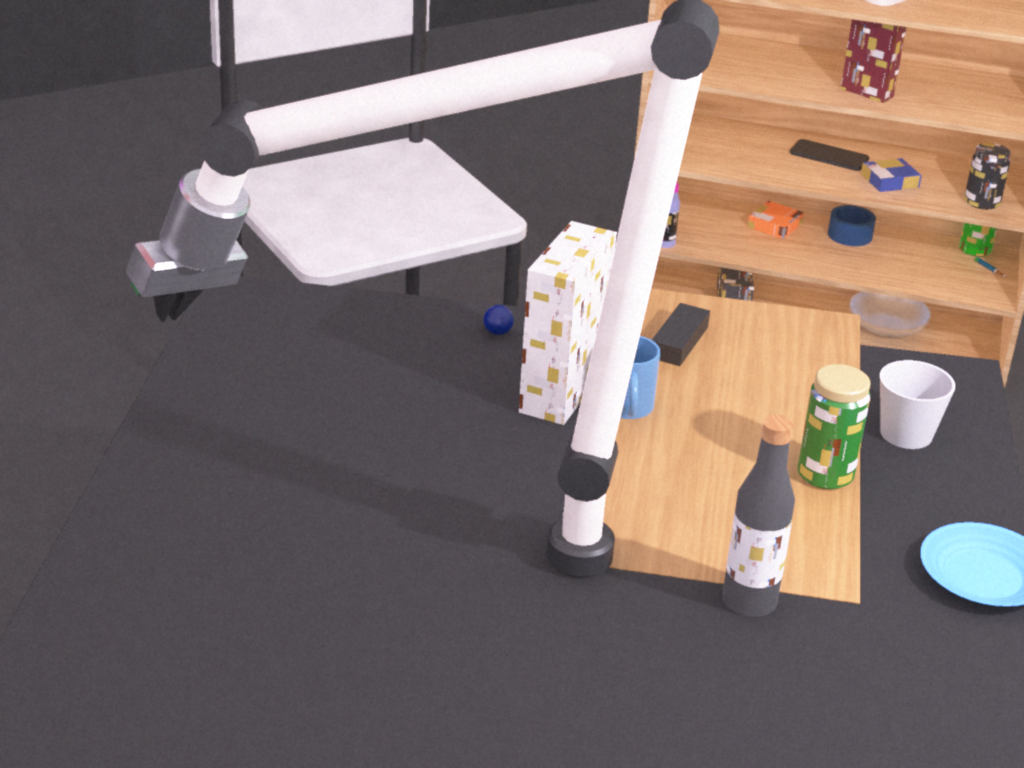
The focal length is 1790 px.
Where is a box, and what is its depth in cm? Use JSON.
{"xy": [563, 320], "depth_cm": 212.0}
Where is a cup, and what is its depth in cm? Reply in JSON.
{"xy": [913, 402], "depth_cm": 214.5}
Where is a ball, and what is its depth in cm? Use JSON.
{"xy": [498, 319], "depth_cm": 234.4}
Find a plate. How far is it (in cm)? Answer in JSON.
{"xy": [977, 562], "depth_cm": 200.6}
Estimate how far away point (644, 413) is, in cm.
222.0
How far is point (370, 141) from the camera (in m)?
4.478
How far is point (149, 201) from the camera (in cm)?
414.8
